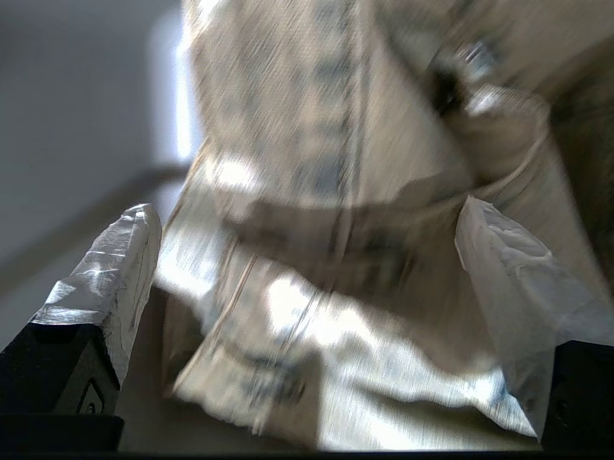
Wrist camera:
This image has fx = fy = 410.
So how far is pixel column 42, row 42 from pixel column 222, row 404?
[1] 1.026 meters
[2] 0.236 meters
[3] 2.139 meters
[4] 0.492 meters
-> 2
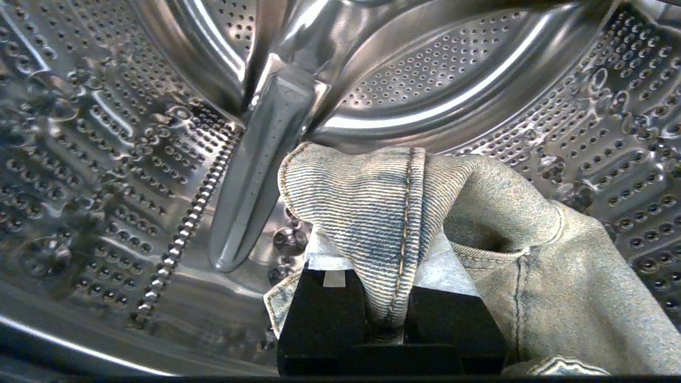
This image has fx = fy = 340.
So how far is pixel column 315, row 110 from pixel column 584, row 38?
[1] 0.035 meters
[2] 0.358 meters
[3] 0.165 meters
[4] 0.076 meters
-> 2
